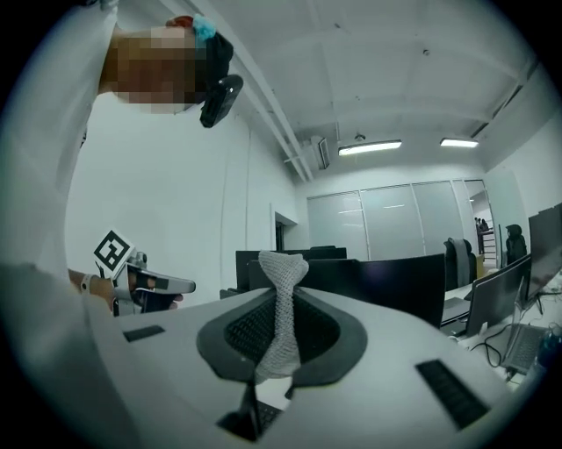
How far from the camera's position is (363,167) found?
2.644 m

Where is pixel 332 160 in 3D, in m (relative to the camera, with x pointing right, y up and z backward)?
(1.191, 1.530, -2.961)

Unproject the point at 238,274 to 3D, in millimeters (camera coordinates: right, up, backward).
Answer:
(-269, -307, -743)

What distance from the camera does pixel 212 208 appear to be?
967 mm

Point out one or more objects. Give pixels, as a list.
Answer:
- cloth [281,298]

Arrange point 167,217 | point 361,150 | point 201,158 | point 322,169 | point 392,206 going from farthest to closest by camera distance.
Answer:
point 322,169 → point 392,206 → point 361,150 → point 201,158 → point 167,217

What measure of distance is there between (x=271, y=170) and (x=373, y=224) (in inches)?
87.50

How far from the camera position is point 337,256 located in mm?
580

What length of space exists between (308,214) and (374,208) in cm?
142.5

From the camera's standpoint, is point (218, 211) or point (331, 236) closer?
point (218, 211)

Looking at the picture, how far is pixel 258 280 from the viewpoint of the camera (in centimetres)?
40.4

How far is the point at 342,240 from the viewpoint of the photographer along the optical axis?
260.3 centimetres

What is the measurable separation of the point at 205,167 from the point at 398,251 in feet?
10.699

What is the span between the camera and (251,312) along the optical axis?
0.069 m

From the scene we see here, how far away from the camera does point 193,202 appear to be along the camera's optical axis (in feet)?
2.649

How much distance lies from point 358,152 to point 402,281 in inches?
99.79

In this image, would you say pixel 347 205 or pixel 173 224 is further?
pixel 347 205

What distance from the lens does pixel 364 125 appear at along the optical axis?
2.215 metres
